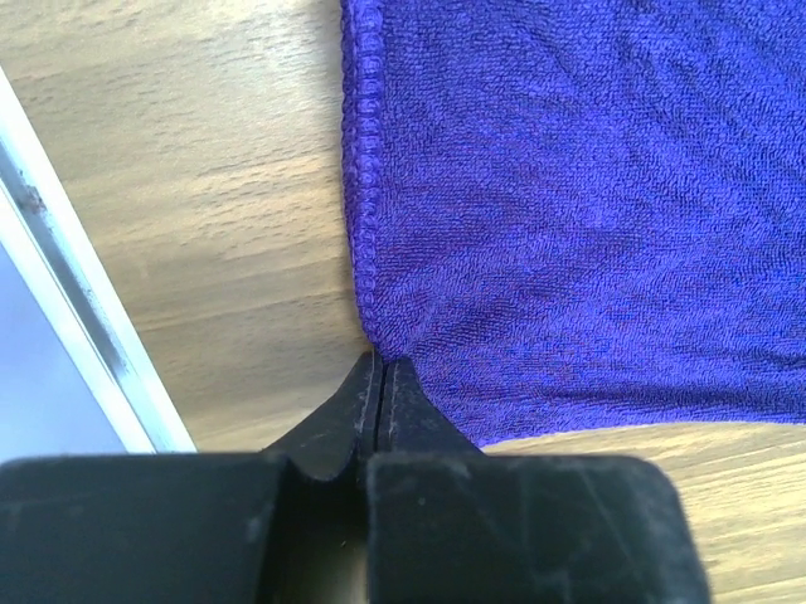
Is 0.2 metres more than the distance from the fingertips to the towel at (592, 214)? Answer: yes
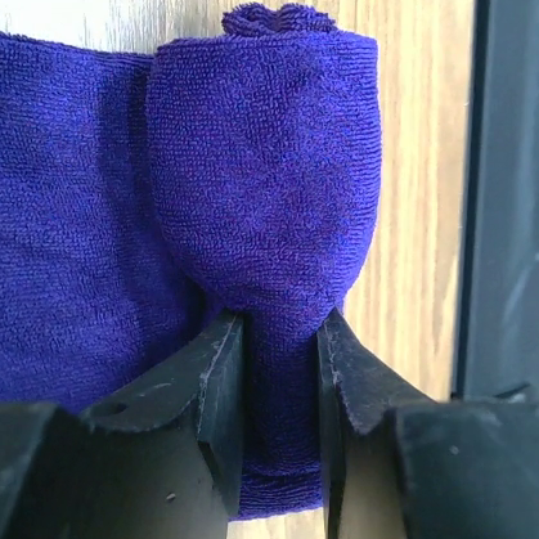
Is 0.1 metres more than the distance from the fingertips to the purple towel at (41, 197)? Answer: yes
